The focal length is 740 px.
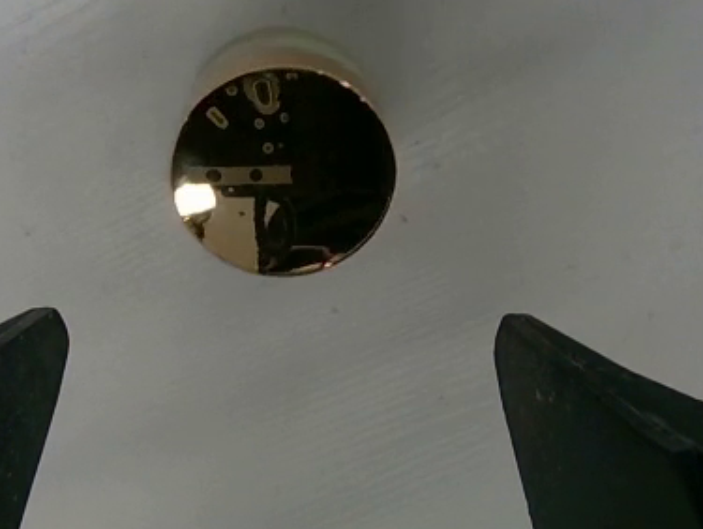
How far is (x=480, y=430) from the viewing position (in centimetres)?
27.6

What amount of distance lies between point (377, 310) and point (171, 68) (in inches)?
4.02

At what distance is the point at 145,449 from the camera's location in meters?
0.27

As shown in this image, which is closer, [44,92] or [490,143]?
[44,92]

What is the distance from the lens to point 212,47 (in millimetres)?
200

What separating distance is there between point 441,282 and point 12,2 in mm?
153

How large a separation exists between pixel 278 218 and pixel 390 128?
0.06m

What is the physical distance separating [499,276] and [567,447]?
136 mm

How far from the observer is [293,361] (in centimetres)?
25.3

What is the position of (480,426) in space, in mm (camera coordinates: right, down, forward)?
(47, 60, 275)

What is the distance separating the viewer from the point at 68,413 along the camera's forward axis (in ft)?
0.83

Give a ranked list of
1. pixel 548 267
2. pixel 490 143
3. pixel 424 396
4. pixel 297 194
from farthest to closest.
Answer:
pixel 424 396
pixel 548 267
pixel 490 143
pixel 297 194

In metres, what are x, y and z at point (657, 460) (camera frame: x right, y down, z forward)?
(0.034, 0.022, 0.084)

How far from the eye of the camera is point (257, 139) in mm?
169

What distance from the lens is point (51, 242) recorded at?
223 mm

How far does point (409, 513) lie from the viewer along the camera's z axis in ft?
0.96

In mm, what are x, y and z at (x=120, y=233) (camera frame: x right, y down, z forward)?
(-72, -10, 224)

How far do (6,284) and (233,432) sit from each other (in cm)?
9.4

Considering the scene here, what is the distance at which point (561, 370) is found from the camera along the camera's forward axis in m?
0.12

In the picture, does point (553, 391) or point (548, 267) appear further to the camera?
point (548, 267)

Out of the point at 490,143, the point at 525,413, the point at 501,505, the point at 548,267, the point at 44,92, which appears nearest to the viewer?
the point at 525,413

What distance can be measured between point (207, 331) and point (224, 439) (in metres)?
0.05

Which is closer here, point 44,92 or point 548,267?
point 44,92
